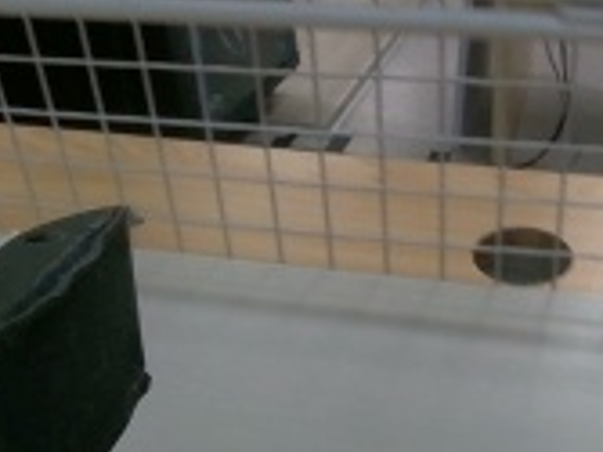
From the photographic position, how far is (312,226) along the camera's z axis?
1.382ft

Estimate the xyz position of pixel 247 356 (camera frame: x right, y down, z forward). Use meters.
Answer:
(-0.021, 0.054, 0.340)

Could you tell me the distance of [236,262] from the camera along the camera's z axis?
0.40 meters

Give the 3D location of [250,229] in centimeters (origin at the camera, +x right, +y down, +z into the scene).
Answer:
(-2.5, 0.1, 42.5)

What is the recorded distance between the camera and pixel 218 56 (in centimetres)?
120.8

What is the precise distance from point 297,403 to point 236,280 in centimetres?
8.8

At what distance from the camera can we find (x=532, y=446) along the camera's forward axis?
10.94 inches

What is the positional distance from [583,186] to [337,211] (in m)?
0.14

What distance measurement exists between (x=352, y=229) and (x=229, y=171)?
10.4 centimetres

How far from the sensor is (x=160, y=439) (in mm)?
310

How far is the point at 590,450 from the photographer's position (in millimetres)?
273

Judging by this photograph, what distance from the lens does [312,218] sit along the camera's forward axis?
0.43 meters

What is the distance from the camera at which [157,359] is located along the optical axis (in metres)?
0.35

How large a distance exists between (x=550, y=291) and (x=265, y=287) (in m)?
0.13

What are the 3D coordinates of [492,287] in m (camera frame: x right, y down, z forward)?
(0.088, 0.028, 0.353)

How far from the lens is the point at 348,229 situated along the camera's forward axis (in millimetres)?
412

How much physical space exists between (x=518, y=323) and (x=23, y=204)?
293mm
